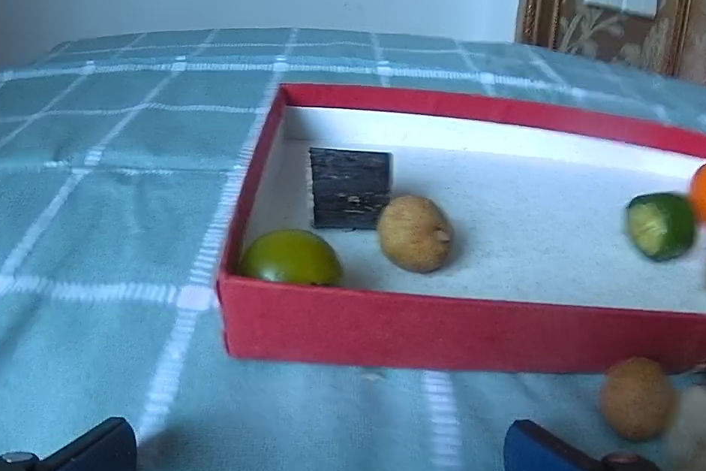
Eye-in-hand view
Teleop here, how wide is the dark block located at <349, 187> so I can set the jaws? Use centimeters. Approximately 3.2 centimeters.
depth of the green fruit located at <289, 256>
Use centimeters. Maybe 17.6 centimeters.
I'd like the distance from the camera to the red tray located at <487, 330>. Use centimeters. About 16.7 centimeters.
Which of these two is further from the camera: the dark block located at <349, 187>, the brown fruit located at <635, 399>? My answer is the dark block.
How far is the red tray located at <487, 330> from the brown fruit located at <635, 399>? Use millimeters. It's about 53 millimeters.
